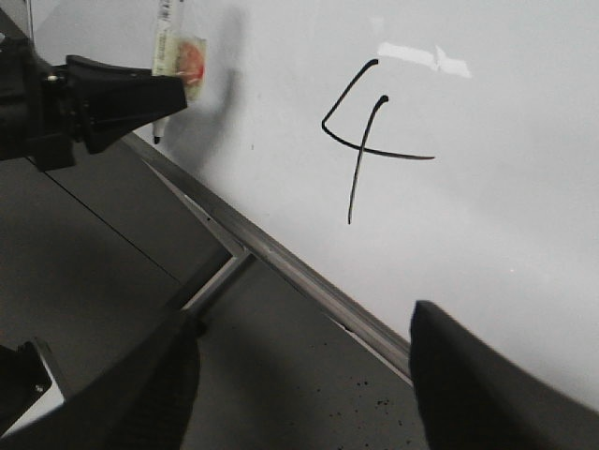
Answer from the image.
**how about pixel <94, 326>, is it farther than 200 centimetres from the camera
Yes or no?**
no

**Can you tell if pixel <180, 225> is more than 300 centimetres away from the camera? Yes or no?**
no

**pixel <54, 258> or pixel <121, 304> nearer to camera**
pixel <54, 258>

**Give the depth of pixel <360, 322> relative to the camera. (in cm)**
approximately 30.2 centimetres

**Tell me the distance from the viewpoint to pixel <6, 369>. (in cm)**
approximately 47.9 centimetres

